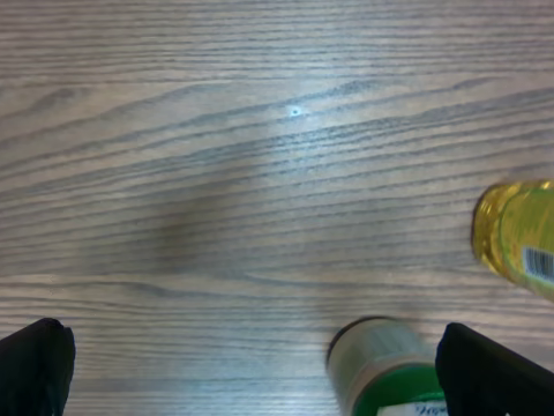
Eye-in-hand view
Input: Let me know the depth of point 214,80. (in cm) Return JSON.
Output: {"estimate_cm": 22.8}
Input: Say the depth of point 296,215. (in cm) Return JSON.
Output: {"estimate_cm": 24.1}
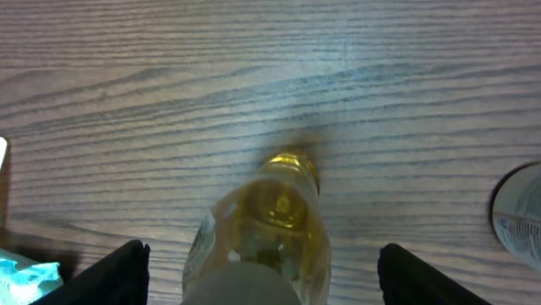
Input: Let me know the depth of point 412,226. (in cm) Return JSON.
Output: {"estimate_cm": 20.3}
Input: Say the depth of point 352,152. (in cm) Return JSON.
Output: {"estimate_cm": 20.4}
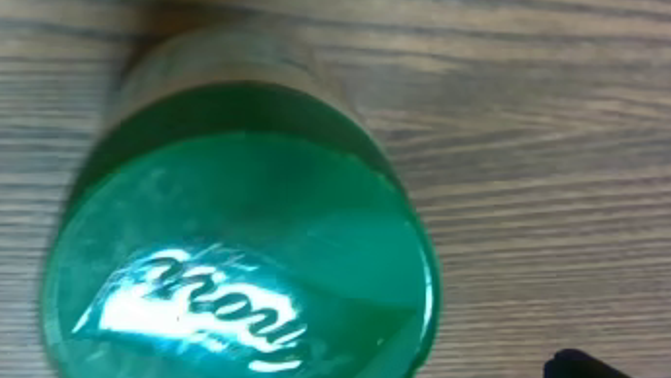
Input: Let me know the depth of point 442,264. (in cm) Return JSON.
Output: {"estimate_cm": 20.8}
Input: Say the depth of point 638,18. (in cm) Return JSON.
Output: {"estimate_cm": 18.5}
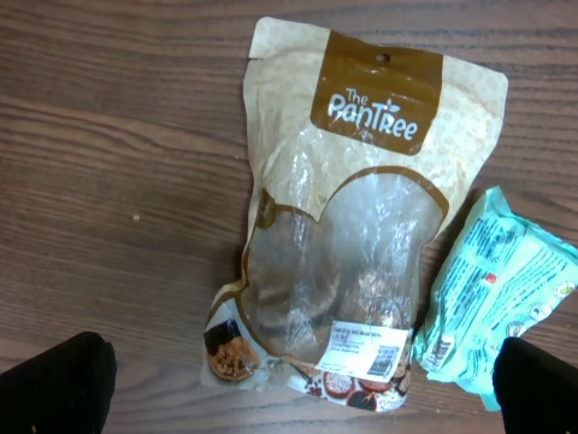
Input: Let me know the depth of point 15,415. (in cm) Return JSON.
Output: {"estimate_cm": 6.8}
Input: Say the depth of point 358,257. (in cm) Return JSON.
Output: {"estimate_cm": 22.7}
